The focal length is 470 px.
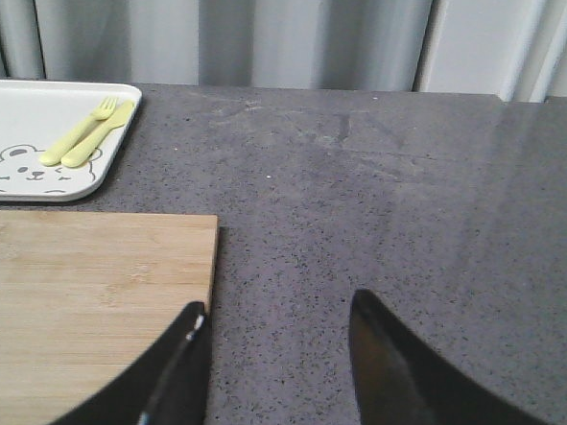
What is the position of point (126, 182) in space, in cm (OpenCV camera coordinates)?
(-15.9, -3.0, 47.5)

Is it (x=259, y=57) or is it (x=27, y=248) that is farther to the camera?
(x=259, y=57)

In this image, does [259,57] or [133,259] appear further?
[259,57]

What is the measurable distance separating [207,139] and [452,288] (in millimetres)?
321

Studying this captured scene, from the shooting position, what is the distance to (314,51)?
0.687 m

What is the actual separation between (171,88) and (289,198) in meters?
0.310

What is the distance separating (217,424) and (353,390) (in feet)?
0.284

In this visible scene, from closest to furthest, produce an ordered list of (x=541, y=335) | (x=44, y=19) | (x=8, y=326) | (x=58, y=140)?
(x=8, y=326), (x=541, y=335), (x=58, y=140), (x=44, y=19)

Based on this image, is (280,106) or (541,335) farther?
(280,106)

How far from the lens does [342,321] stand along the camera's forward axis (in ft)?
1.138

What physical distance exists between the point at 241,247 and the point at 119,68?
0.444 meters

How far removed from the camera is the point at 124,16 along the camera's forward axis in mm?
663

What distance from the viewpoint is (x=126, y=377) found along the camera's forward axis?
7.5cm

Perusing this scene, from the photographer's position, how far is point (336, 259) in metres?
0.401

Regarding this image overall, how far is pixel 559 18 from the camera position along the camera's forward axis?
630 mm

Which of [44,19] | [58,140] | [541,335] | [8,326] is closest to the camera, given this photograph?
[8,326]

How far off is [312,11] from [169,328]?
0.639 metres

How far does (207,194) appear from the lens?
46.7 cm

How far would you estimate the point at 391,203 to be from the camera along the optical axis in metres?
0.472

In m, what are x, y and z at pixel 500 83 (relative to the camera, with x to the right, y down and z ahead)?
(0.318, -0.189, 0.703)

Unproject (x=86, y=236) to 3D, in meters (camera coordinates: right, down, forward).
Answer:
(-0.159, 0.019, 0.380)

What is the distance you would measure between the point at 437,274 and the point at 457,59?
414mm

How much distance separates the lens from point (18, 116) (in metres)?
0.570
